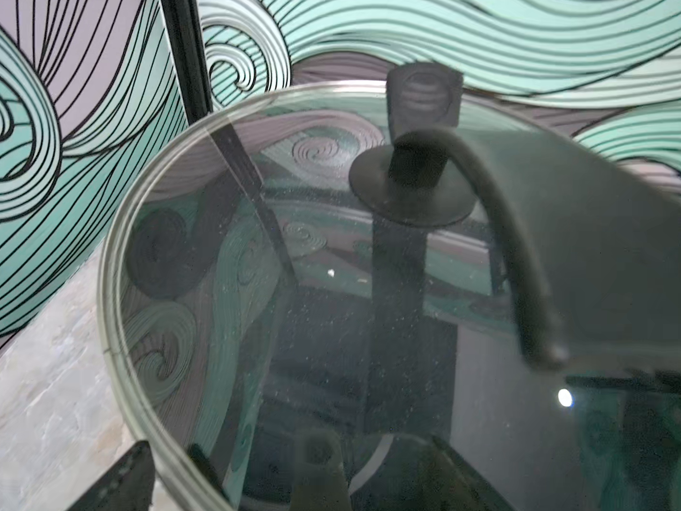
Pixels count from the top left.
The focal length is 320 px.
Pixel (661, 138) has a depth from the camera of 16 inches.
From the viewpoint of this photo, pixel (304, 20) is 15 inches away.
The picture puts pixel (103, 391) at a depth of 7 inches.
